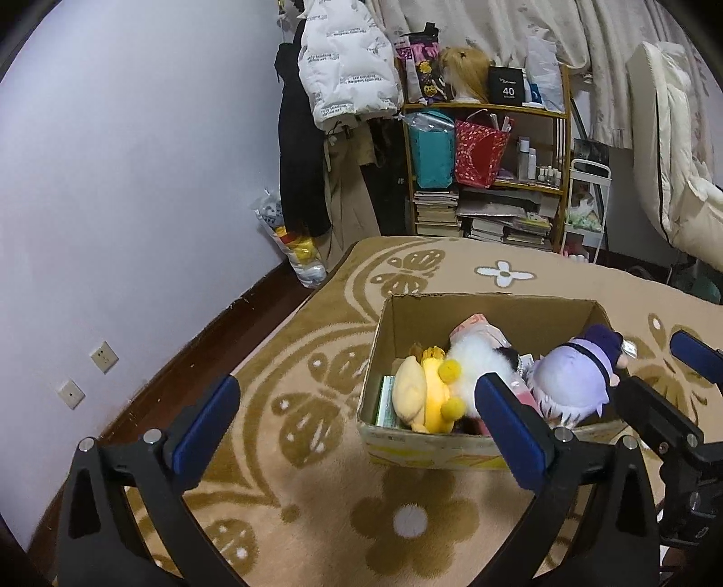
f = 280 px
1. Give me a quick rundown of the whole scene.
It's a room with a brown and tan floral blanket spread out in front, and an open box of soft toys sitting on it. Behind it are a cluttered shelf, hanging clothes and light curtains, with a plain wall on the left. Black gripper parts with blue pads show at the bottom and right edges.
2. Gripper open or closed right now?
The gripper is open, with its blue-padded fingers spread apart.
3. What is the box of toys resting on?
It's resting on a brown and tan blanket with a floral pattern.
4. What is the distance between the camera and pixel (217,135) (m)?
0.870
